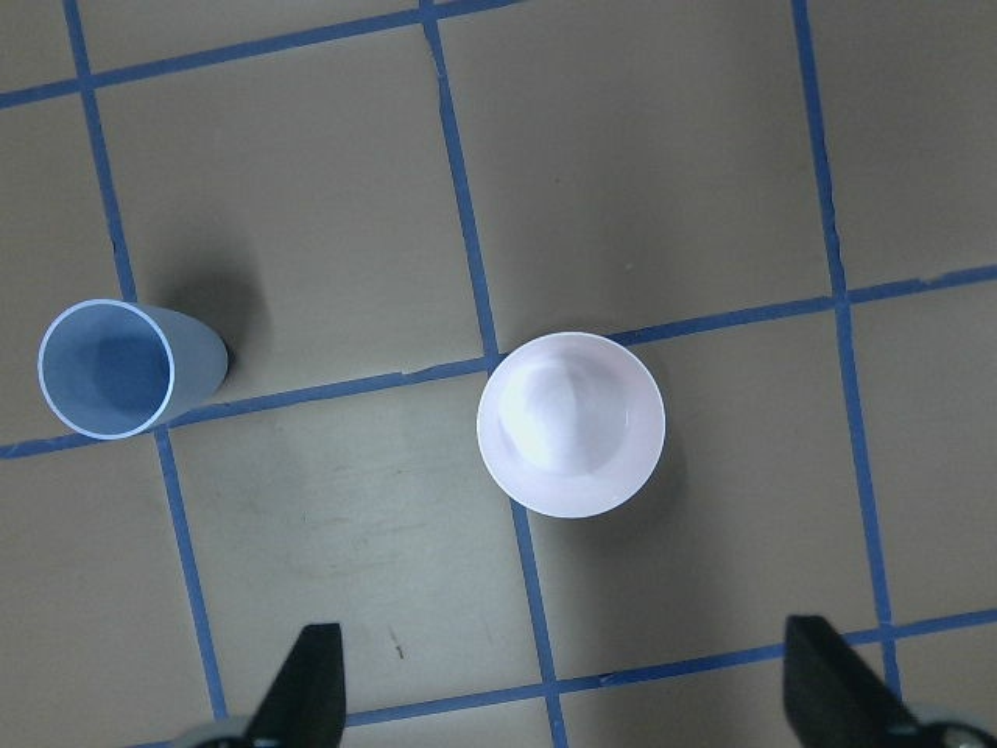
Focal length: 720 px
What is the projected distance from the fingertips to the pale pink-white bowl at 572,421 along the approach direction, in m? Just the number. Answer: 0.343
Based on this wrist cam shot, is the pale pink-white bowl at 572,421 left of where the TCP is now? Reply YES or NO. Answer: NO
